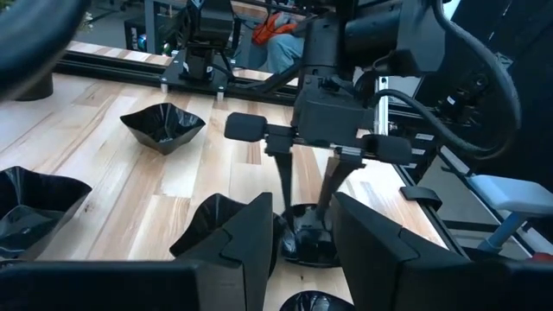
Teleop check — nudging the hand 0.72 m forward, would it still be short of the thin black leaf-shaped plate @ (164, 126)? no
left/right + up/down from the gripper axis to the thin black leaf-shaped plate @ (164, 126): It's 0.181 m to the left and 0.042 m down in the gripper's frame.
